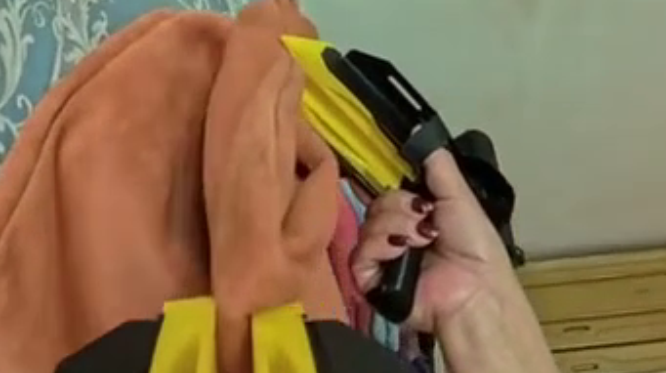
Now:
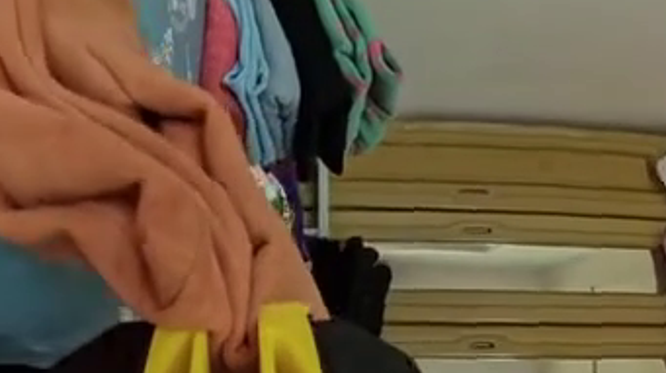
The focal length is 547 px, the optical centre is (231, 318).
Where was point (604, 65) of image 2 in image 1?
out of view
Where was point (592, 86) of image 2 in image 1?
out of view
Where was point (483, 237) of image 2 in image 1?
out of view
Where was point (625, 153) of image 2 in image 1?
out of view
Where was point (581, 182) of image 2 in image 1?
out of view
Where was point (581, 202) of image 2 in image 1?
out of view
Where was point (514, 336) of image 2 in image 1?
out of view
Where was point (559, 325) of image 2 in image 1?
out of view
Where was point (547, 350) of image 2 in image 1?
out of view
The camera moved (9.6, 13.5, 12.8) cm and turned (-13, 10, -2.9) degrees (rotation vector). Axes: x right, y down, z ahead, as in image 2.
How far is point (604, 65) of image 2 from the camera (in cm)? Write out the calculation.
In image 1: out of view, so can't triangulate
Depth ≈ 157.9 cm
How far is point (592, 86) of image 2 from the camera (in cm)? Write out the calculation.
In image 1: out of view, so can't triangulate
Depth ≈ 170.4 cm
